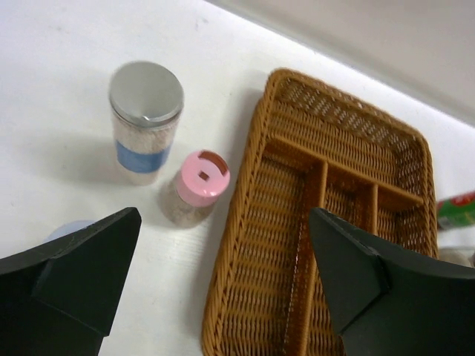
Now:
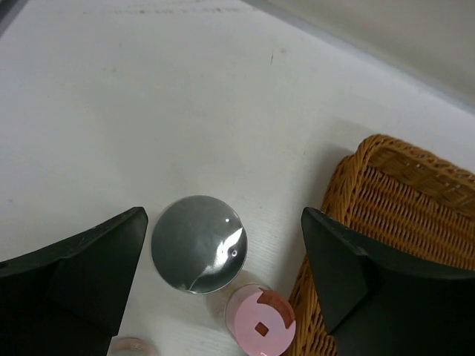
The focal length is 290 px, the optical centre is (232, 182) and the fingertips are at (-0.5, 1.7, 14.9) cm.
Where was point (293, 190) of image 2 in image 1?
[224, 122]
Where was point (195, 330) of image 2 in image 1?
[152, 228]
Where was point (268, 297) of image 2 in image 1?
[206, 154]
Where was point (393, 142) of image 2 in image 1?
[293, 73]
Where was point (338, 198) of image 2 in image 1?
[256, 117]
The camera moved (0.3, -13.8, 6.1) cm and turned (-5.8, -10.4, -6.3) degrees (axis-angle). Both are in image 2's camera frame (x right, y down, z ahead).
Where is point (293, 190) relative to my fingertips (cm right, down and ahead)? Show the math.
Match in image 1: (224, 122)
Lens distortion: small
Corrected for the turn = (224, 122) rotated by (5.8, 10.4, 6.3) degrees = (286, 92)
Parallax in y = 92 − 190 = -98 px
Pixels from centre = 92 − 182 = -90 px
Depth = (focal length × move down − pixels from centre × move ahead) ÷ parallax = (290 × (-13.8) − (-90) × 6.1) ÷ (-98) = (-4002 − (-549)) ÷ (-98) = -3453 ÷ (-98) = 35.2 cm
Right of the camera ≈ 7.5 cm
Down from the camera ≈ 1.1 cm
From the fingertips = (right, down, depth) − fingertips = (7.5, 1.1, 35.2) − (-0.5, 1.7, 14.9) = (8.0, -0.6, 20.3) cm
Between the fingers? no
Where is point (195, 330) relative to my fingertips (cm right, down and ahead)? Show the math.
Match in image 1: (152, 228)
Lens distortion: small
Corrected for the turn = (152, 228) rotated by (5.8, 10.4, 6.3) degrees = (204, 191)
Parallax in y = 191 − 330 = -139 px
Pixels from centre = 191 − 182 = 9 px
Depth = (focal length × move down − pixels from centre × move ahead) ÷ parallax = (290 × (-13.8) − 9 × 6.1) ÷ (-139) = (-4002 − 54.9) ÷ (-139) = -4056.9 ÷ (-139) = 29.2 cm
Right of the camera ≈ -3.7 cm
Down from the camera ≈ 15.1 cm
From the fingertips = (right, down, depth) − fingertips = (-3.7, 15.1, 29.2) − (-0.5, 1.7, 14.9) = (-3.2, 13.4, 14.3) cm
Between the fingers? no
